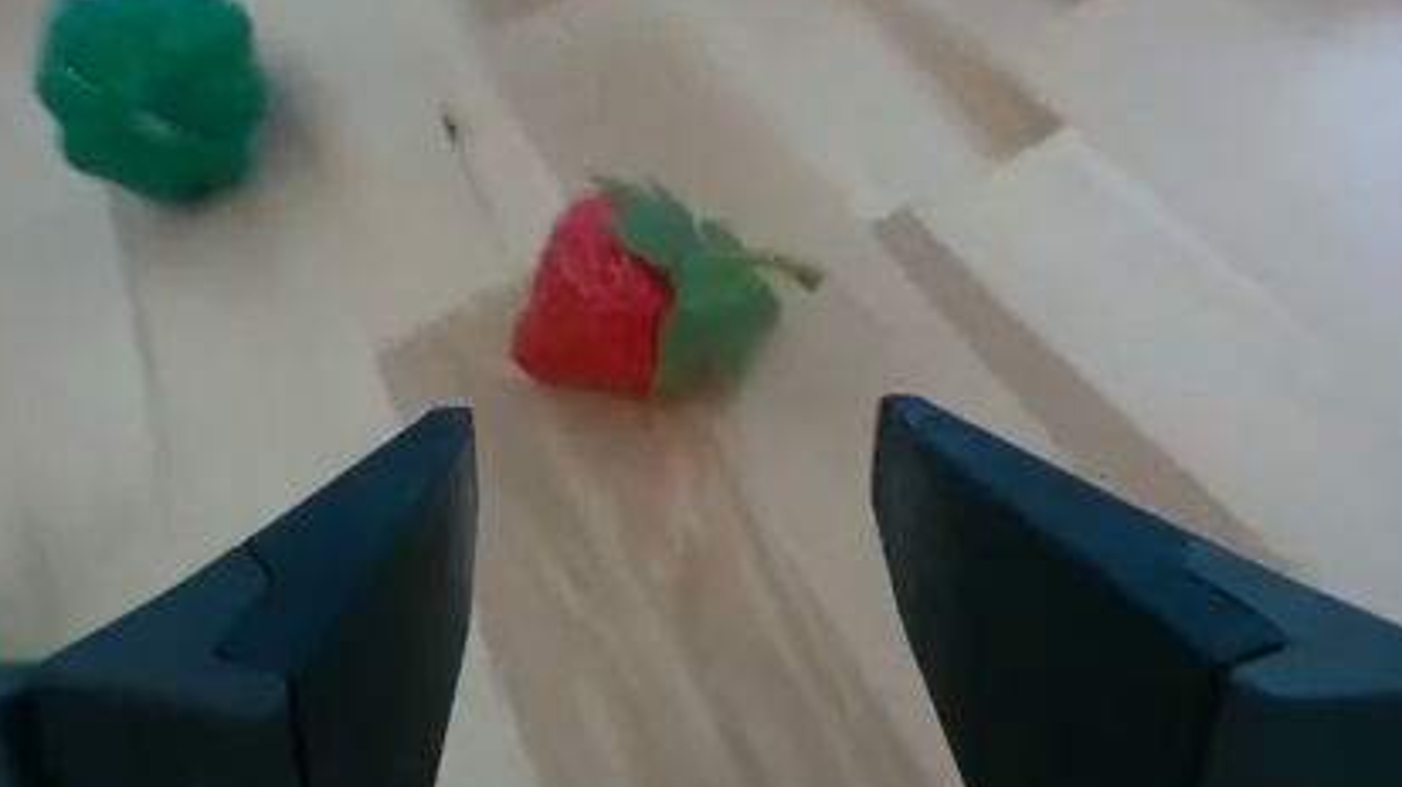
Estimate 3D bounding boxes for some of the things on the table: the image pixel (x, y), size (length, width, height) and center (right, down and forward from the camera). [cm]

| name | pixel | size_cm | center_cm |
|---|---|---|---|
| red strawberry | [633, 293] | [4.5, 2.7, 3.0] | [-0.8, -1.5, 18.4] |

